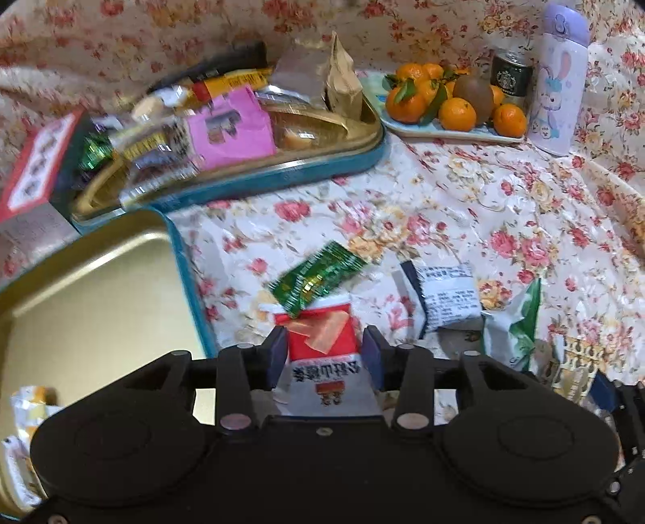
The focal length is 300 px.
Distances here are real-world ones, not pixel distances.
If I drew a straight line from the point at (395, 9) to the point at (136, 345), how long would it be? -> 15.9 inches.
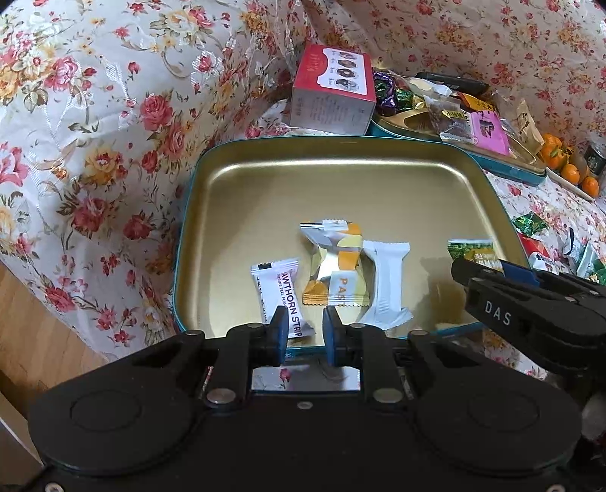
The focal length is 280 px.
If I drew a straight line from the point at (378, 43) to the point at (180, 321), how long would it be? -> 18.9 inches.
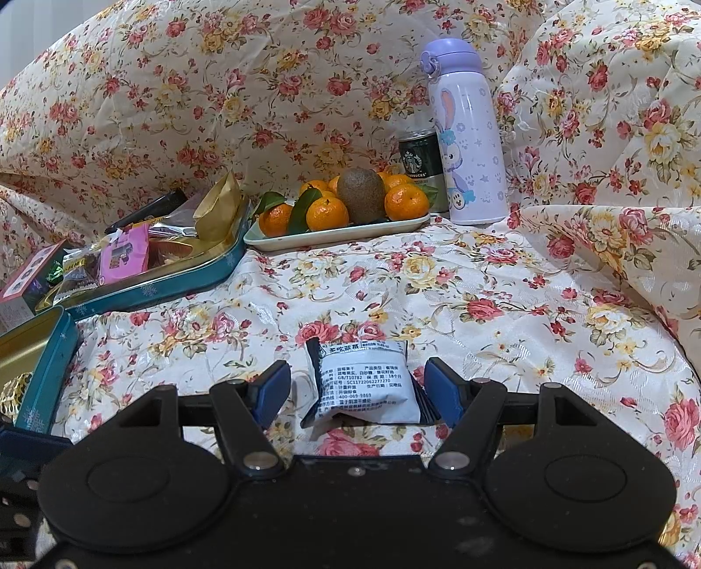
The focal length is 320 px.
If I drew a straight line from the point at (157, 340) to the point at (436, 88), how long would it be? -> 13.1 inches.
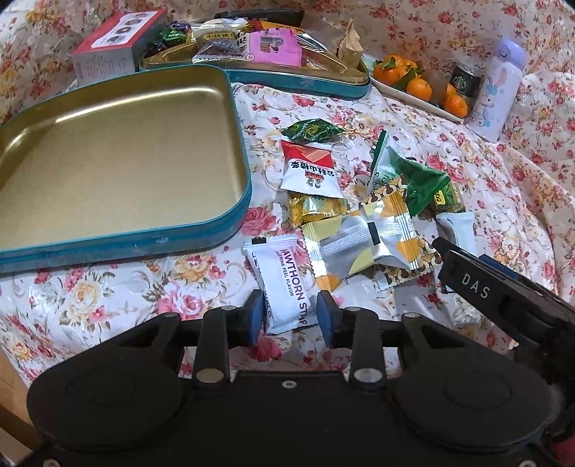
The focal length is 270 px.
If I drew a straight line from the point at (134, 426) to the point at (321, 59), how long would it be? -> 14.7 inches.
